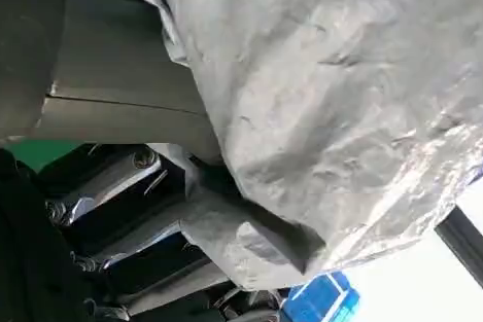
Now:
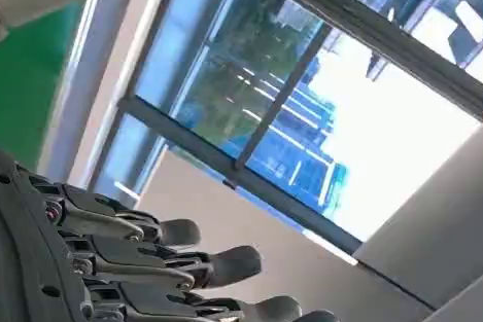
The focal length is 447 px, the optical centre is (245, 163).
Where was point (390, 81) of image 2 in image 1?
[425, 244]
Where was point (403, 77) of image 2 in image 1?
[439, 245]
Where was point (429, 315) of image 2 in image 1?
out of view
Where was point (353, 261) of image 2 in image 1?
out of view
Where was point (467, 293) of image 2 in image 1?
out of view
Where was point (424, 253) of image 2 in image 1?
out of view
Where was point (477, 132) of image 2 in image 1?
out of view
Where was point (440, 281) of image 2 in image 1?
out of view
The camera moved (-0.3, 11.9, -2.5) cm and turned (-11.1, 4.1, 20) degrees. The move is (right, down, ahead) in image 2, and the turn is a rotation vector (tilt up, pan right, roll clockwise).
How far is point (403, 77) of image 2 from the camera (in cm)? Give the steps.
Match in image 1: (439, 245)
Lens distortion: small
Corrected for the turn = (439, 245) rotated by (11.1, -4.1, -20) degrees = (403, 95)
Disparity in y = 95 − 77 = 18 px
Pixels from centre = 95 − 163 = -68 px
Depth = (focal length × move down − pixels from centre × move ahead) / disparity = (447 × 11.9 − (-68) × (-2.5)) / 18 = (5319.3 − 170) / 18 = 5149.3 / 18 = 286.1 cm
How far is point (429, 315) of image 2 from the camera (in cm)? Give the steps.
Match in image 1: out of view, so can't triangulate
Estimated depth ≈ 339.0 cm
